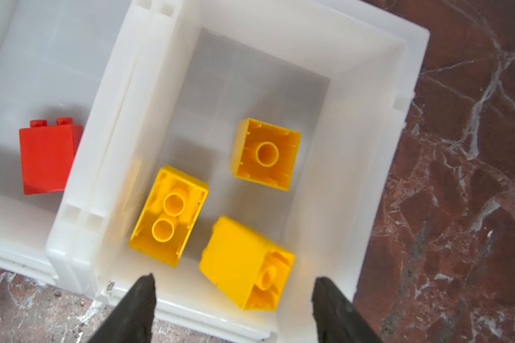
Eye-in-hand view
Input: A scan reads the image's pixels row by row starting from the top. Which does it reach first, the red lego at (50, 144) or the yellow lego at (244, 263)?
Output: the red lego
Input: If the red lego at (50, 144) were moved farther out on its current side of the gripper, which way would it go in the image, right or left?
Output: left
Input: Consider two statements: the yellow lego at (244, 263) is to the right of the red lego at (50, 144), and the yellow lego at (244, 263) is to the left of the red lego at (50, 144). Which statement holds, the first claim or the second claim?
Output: the first claim
